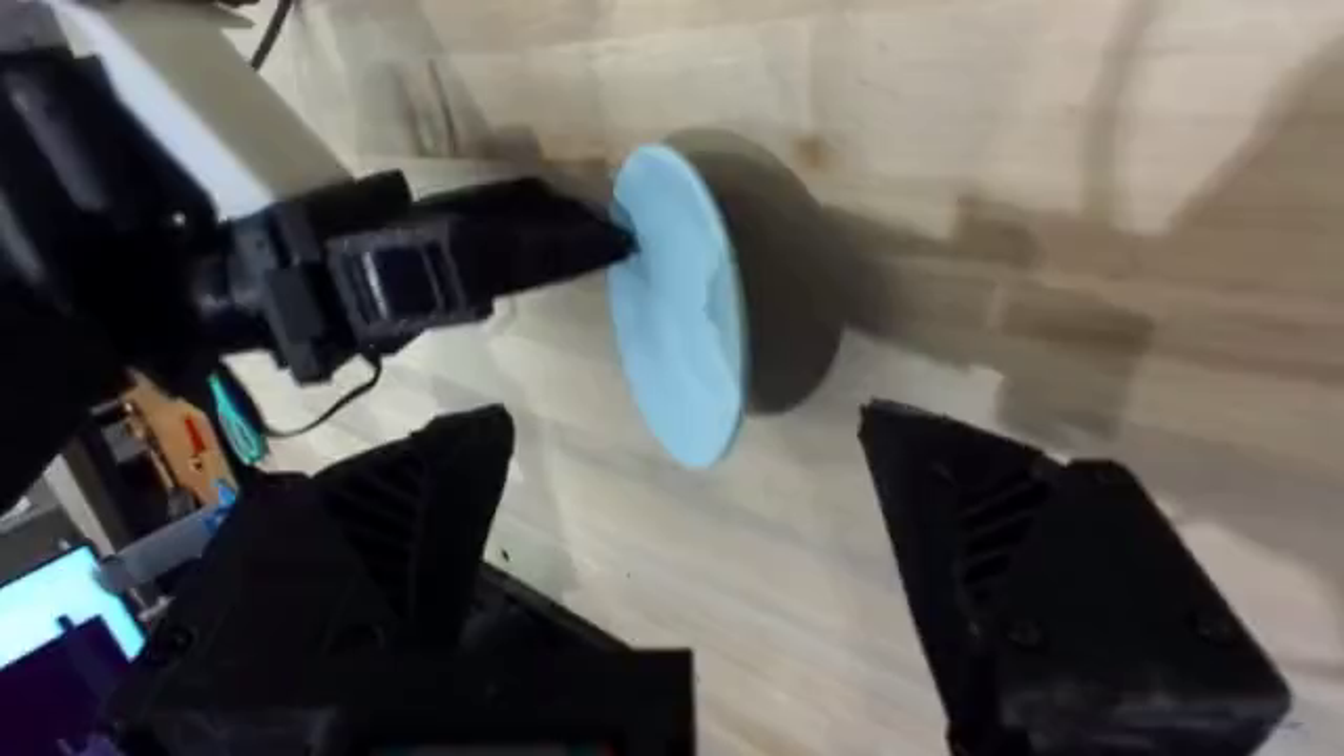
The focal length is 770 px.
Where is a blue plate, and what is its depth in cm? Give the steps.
Pixel: (679, 316)
Edges: (654, 145), (700, 467)
Apparent size = sqrt((700 - 654)^2 + (467 - 145)^2) = 325 px
Actual size ≈ 11.3 cm
Distance = focal length * actual size / apparent size = 770 * 11.3 / 325 = 26.8 cm
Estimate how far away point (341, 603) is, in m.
0.13
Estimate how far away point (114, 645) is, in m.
1.61
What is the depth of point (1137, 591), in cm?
12.6
